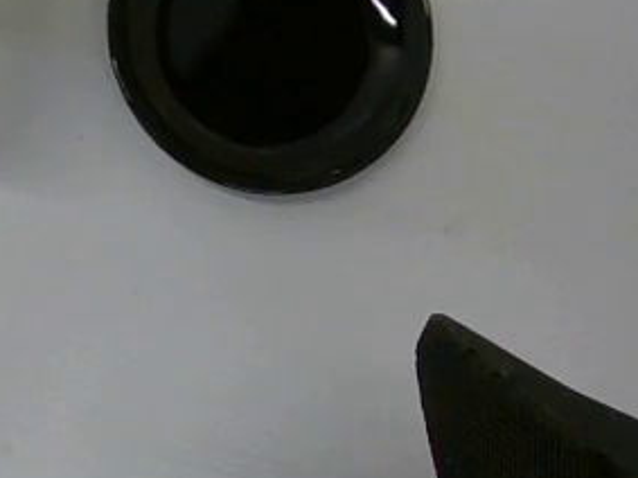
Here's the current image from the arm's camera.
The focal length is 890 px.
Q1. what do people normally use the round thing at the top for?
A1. it's normally used for serving or eating food.

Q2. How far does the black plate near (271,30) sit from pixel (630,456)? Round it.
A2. Around 34 centimetres, point to point.

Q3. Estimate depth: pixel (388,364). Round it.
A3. Looks like 42 centimetres.

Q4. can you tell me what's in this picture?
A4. a shiny black plate, partly cut off at the top, sits on a plain whitish surface, with a dark textured object poking in at the lower right.

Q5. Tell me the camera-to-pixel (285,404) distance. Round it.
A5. That's 41 centimetres.

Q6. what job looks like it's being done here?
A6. it's not clear, but the gripper may be about to pick something up or put something down.

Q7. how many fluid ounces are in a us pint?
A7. 16 fluid ounces

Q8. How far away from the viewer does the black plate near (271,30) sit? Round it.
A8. 40 centimetres or so.

